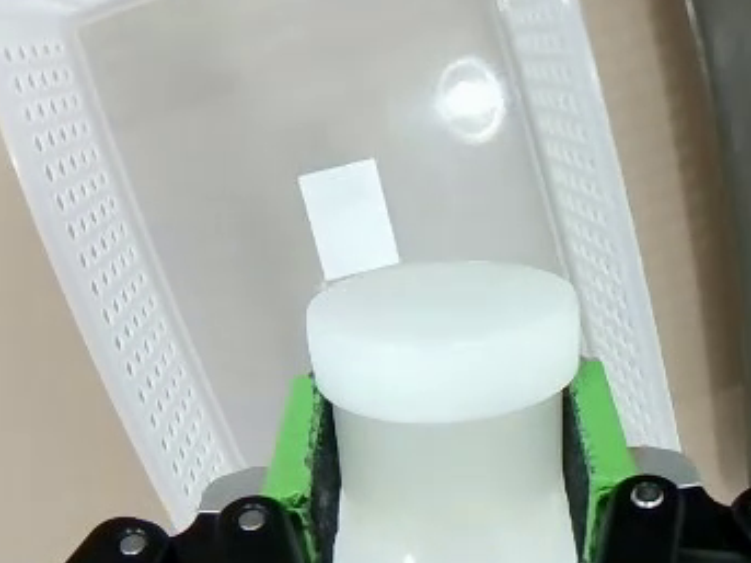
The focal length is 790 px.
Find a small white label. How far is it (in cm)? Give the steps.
Position in the image: (351, 213)
Endpoints: (312, 228), (386, 210)
Apparent span = sqrt((386 - 312)^2 + (228 - 210)^2) = 76 px
Actual span: about 3.4 cm
Depth = focal length * actual span / apparent span = 790 * 3.4 / 76 = 35.3 cm
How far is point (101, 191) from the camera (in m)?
0.324
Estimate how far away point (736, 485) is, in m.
0.413
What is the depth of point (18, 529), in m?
0.372
